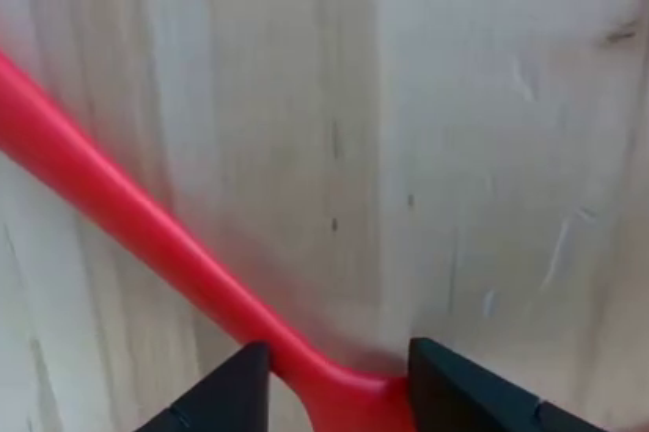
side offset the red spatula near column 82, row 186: 5.0 cm left
